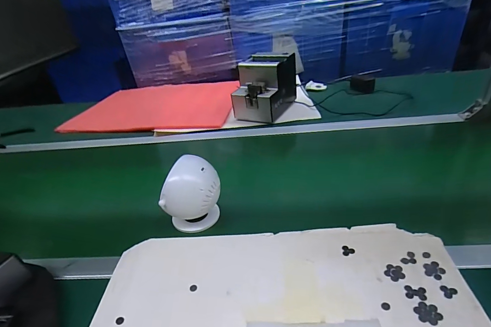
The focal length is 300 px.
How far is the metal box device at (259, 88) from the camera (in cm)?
87.4
